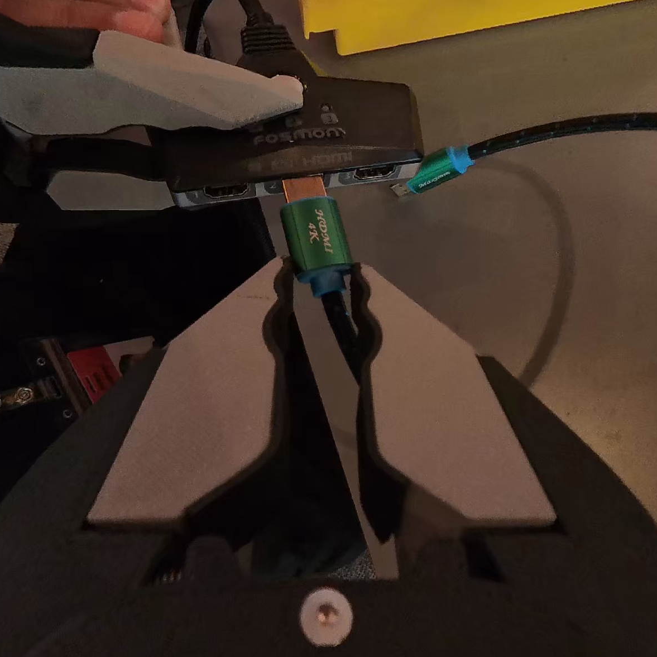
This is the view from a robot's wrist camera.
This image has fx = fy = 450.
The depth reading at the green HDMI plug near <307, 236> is 145 mm.
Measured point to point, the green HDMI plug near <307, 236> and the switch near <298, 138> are 37 mm apart.
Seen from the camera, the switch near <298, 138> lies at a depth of 152 mm.
